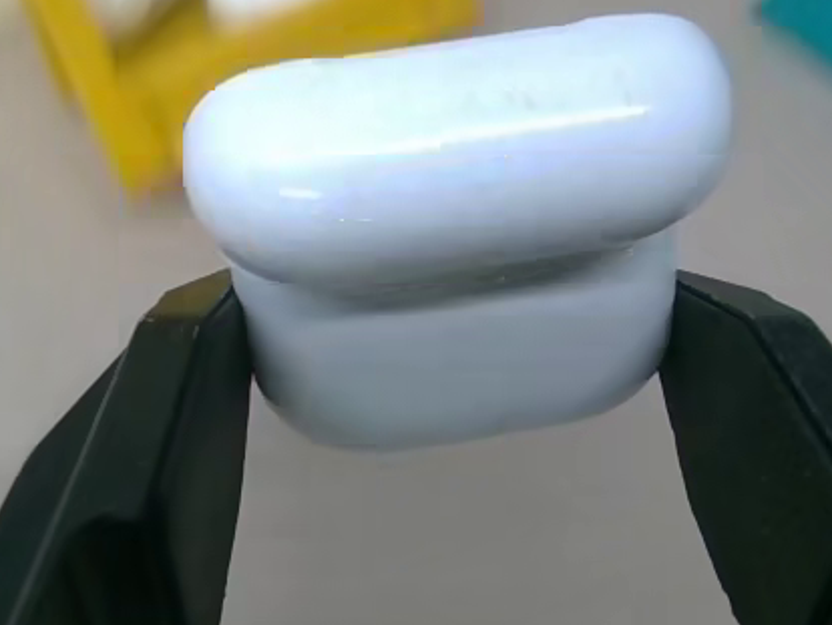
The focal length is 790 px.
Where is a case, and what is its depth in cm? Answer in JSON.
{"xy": [457, 222], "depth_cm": 7.0}
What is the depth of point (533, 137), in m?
0.069
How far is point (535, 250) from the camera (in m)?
0.074
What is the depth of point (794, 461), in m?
0.067
